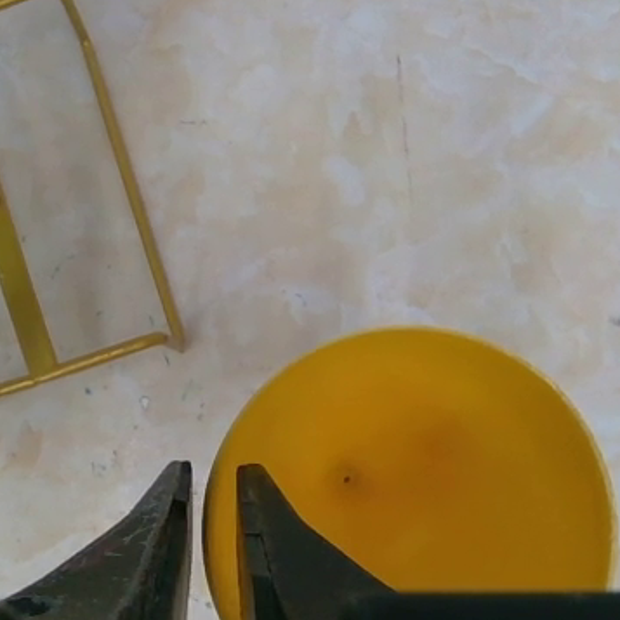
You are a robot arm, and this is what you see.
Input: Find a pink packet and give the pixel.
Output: No pink packet in view, so I can't say.
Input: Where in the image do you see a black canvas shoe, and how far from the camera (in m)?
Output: I don't see any black canvas shoe in this image.
